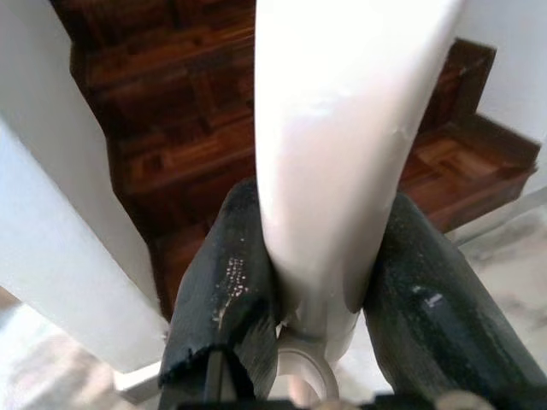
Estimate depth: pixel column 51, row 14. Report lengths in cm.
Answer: Along the camera's viewing axis, pixel column 51, row 14 is 82.4 cm out.
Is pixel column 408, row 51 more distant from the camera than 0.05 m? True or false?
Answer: True.
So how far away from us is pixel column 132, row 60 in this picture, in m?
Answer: Pixel column 132, row 60 is at a depth of 0.889 m.
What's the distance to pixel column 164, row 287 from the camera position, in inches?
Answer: Pixel column 164, row 287 is at a depth of 29.6 in.
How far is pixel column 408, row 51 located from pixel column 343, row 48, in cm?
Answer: The 3D distance between pixel column 408, row 51 and pixel column 343, row 48 comes to 1.3 cm.
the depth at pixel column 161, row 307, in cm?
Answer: The distance from the camera to pixel column 161, row 307 is 69.0 cm.
